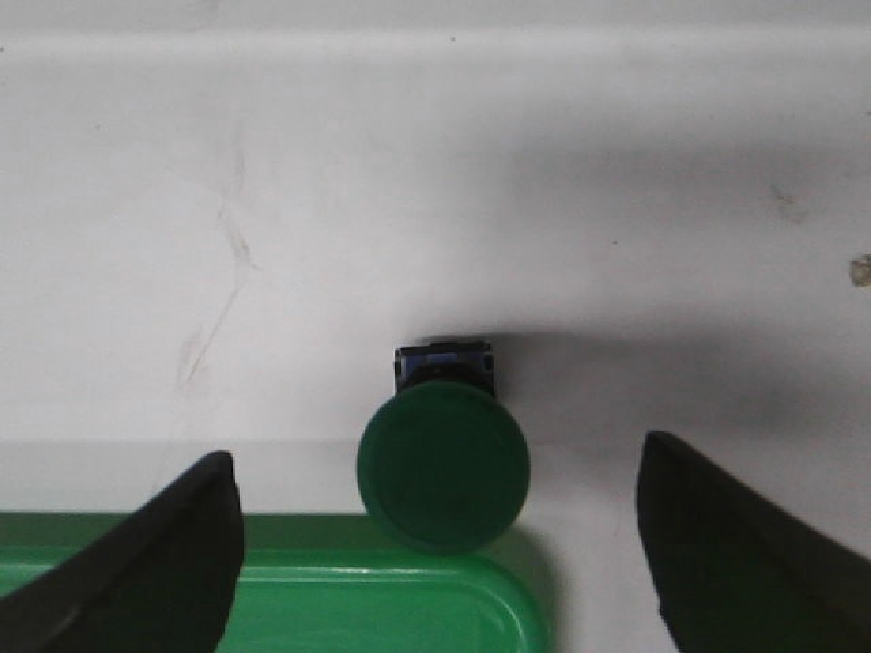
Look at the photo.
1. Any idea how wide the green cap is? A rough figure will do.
38 mm.
